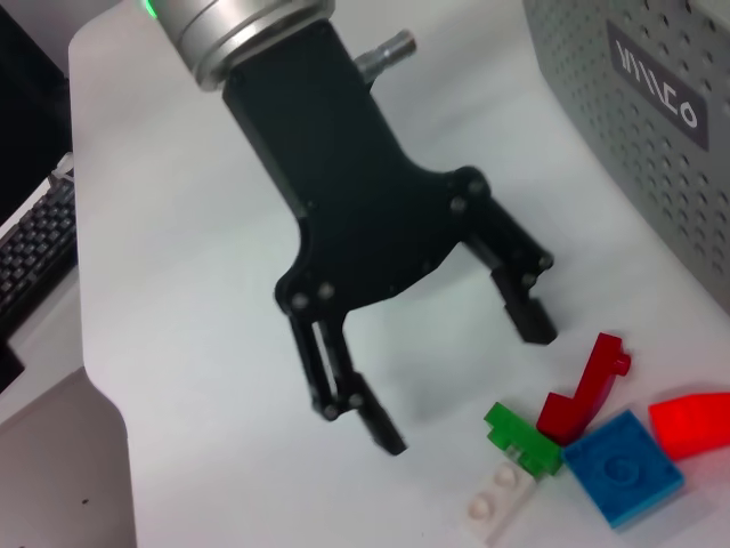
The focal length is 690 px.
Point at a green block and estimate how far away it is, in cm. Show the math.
Position in the image: (519, 434)
Endpoints: (487, 415), (558, 471)
Span in the image = √((558 − 487)² + (471 − 415)²) = 90 px
Actual span ≈ 3.4 cm
Distance = focal length × actual span / span in the image = 690 × 3.4 / 90 = 26.1 cm
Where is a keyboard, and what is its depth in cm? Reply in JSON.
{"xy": [34, 244], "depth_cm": 81.3}
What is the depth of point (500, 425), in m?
0.28
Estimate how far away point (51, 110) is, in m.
0.74
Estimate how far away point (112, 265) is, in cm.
45.0
